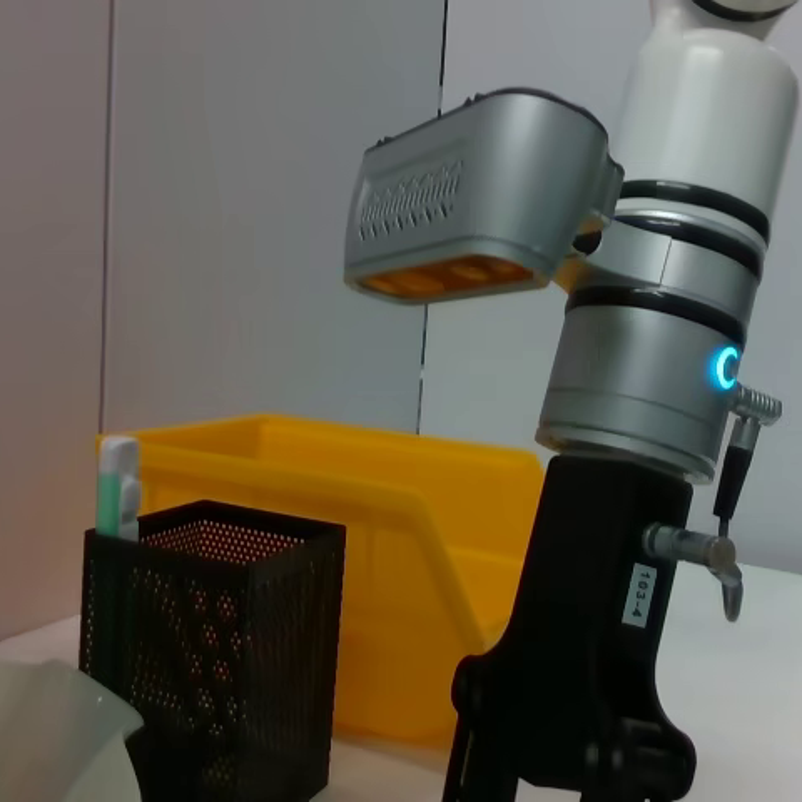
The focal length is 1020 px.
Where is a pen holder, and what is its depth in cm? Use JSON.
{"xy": [219, 644], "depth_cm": 36.1}
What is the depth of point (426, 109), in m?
0.883
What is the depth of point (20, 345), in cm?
54.2
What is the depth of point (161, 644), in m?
0.370
